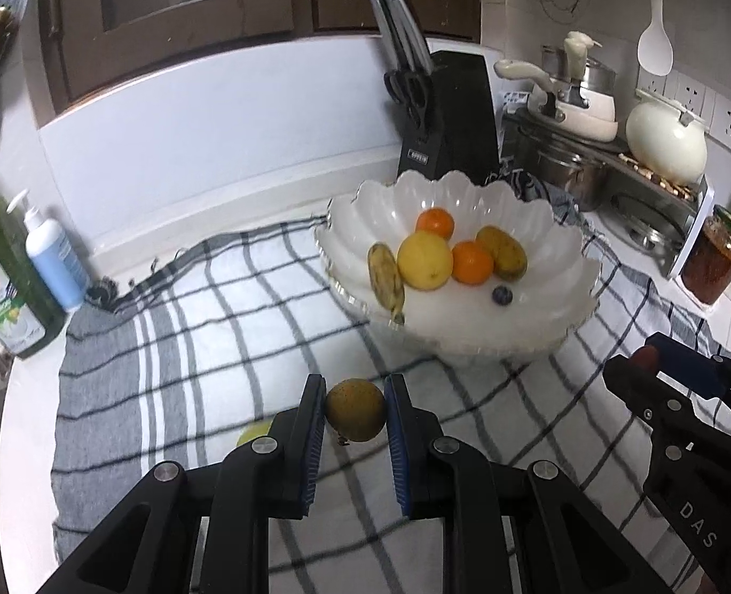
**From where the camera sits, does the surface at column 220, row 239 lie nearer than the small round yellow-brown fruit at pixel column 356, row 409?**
No.

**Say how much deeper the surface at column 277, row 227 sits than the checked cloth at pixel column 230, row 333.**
11.8 cm.

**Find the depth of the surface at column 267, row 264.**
38.1 cm.

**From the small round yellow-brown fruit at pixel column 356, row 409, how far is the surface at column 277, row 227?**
36.1 cm.

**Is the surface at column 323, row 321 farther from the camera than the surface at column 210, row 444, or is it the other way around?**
The surface at column 323, row 321.

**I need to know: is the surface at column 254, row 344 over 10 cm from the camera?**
Yes.

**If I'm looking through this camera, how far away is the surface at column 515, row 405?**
24.2 cm.

